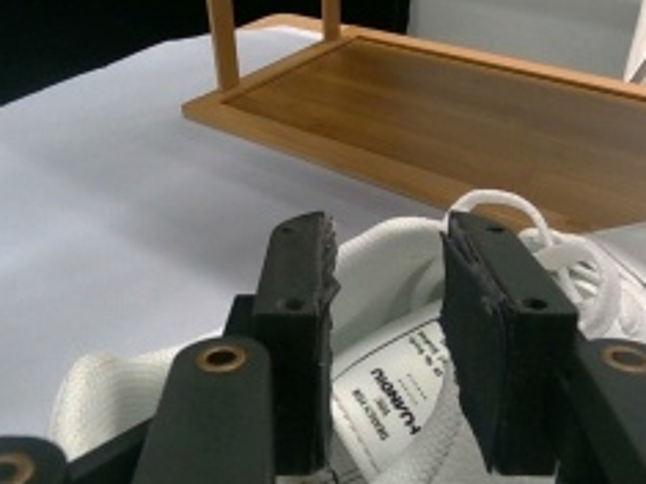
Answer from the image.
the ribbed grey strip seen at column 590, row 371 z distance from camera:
Can't see any ribbed grey strip
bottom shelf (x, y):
column 581, row 133
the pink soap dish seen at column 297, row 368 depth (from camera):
Not visible
